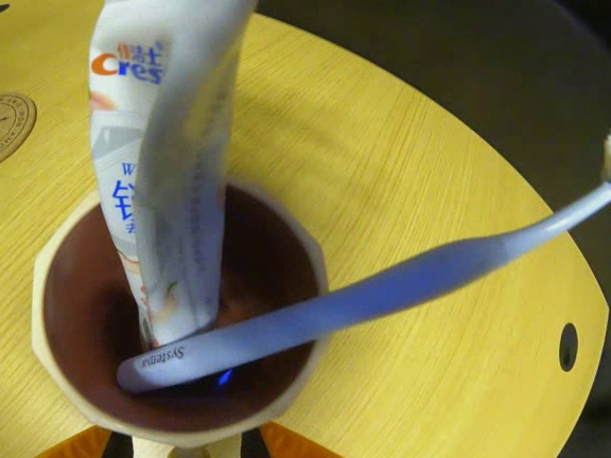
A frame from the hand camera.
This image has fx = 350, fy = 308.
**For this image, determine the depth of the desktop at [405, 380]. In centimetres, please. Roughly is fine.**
19 centimetres

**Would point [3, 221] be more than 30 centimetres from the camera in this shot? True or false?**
false

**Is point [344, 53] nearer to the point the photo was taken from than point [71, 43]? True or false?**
false

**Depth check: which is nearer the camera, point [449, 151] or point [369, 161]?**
point [369, 161]

